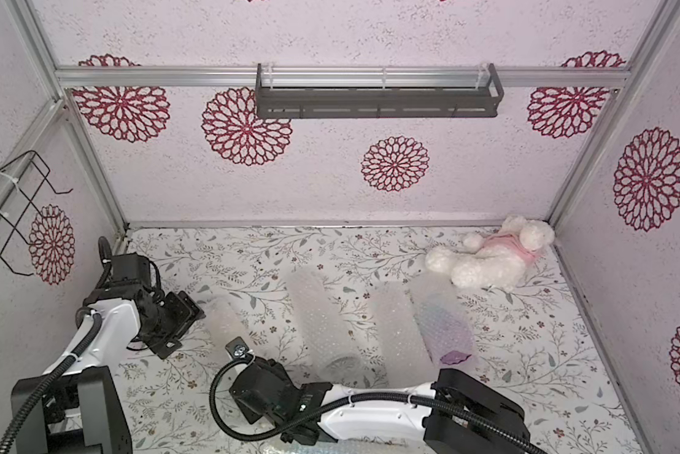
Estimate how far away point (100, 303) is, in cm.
63.9
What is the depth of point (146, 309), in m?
0.684
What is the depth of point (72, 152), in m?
1.049
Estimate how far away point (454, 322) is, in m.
0.936
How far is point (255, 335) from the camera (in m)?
1.022
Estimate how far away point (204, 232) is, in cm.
122.4
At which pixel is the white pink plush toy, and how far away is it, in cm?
(491, 262), 101.0 cm
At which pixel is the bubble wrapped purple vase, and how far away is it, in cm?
(445, 325), 93.0 cm
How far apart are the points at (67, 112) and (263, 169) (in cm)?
44.5
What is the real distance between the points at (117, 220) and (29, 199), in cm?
41.5
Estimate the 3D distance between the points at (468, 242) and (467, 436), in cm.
74.5
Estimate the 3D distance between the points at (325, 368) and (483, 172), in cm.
65.5
